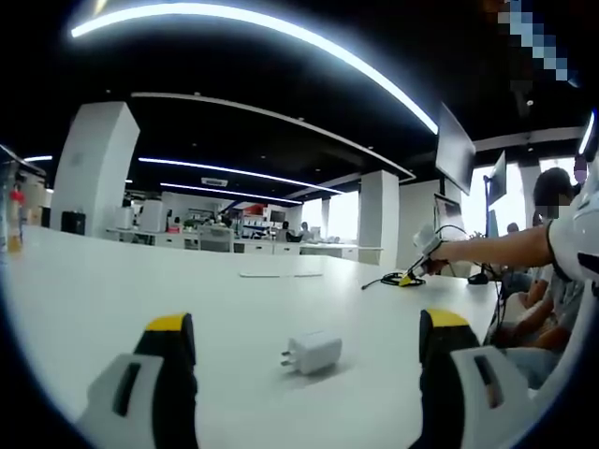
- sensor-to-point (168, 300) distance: 0.281m
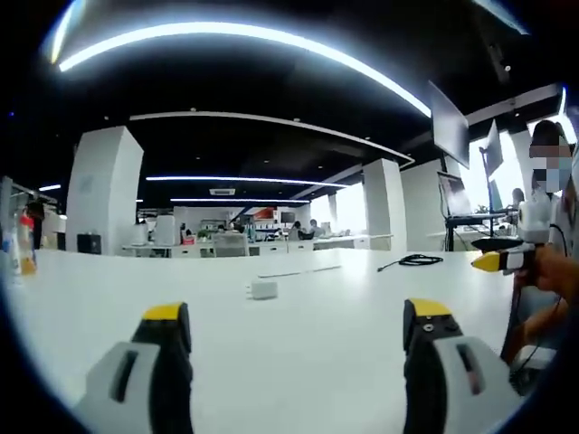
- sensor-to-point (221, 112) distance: 2.399m
